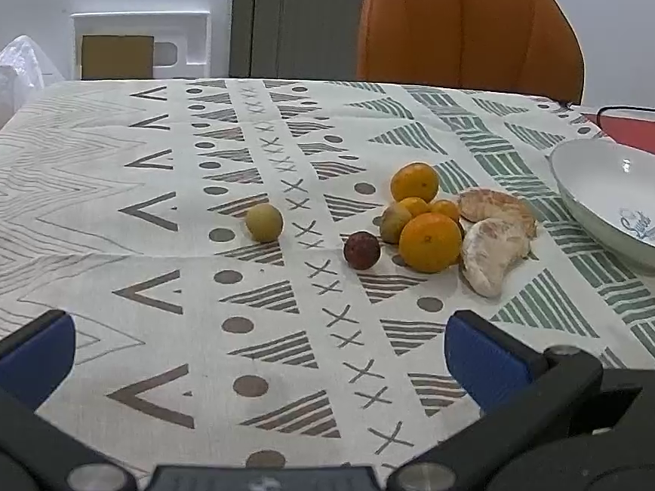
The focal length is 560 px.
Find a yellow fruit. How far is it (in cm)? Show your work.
Position in the image: (428, 244)
Edge pixels: (430, 213), (430, 272)
Size in pixels = 272 - 213 = 59 px
Physical size ~ 4.0 cm
Depth = focal length * physical size / size in pixels = 560 * 4.0 / 59 = 38.0 cm
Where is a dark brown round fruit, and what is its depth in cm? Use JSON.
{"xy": [362, 251], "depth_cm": 36.9}
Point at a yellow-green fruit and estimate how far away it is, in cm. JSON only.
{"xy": [265, 224], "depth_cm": 39.1}
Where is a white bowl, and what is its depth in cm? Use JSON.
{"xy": [635, 200], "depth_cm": 46.5}
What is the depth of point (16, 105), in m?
1.606
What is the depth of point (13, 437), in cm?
6.5
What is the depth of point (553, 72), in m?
0.936
